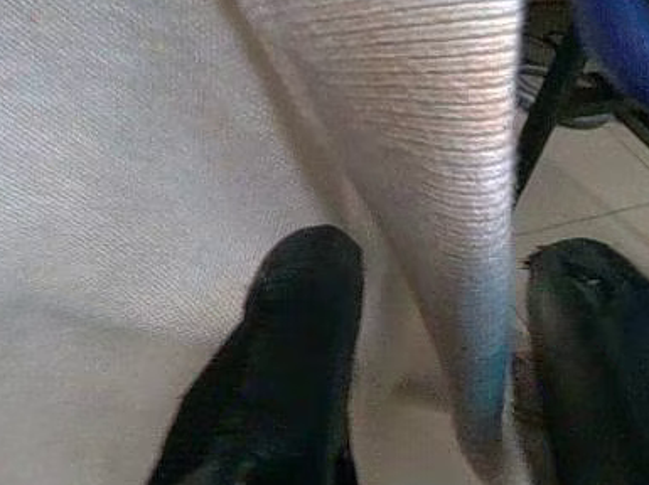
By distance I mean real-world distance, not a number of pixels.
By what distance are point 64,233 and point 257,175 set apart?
0.04 m

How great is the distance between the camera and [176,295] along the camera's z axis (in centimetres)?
12.9

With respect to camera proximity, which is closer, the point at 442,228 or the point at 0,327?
the point at 442,228

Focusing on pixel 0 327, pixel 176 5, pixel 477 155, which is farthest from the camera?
pixel 0 327

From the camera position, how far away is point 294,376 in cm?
7.0

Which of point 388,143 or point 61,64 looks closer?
point 388,143

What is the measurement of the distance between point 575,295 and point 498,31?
32 mm

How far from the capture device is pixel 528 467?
85 millimetres

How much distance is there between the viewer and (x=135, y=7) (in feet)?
0.31

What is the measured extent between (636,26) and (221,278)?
8.2cm

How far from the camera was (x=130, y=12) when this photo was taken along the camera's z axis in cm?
9.5

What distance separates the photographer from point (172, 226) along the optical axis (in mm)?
122

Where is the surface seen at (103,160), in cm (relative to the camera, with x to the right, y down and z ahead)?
(-3.5, -1.3, 11.4)

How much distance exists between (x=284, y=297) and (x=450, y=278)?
20 mm

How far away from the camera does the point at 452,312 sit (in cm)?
8.2

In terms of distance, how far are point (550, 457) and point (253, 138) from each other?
0.06 metres

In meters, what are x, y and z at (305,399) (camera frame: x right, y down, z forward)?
(-0.002, 0.015, 0.068)

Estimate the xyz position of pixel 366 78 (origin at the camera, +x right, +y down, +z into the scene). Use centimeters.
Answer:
(0.4, -1.7, 6.9)

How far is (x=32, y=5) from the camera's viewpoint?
0.317ft

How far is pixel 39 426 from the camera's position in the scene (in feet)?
0.56

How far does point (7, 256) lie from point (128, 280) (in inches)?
0.82

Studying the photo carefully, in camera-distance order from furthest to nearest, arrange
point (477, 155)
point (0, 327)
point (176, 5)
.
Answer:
point (0, 327)
point (176, 5)
point (477, 155)
